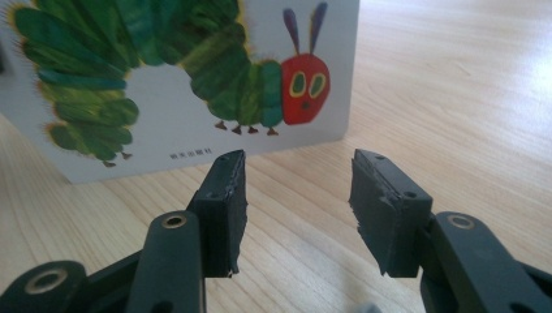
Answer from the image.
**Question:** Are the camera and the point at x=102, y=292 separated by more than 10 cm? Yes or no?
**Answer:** no

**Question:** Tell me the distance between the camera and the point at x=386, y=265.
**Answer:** Around 7.8 cm.

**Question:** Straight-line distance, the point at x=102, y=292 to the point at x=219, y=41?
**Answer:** ~11.1 cm

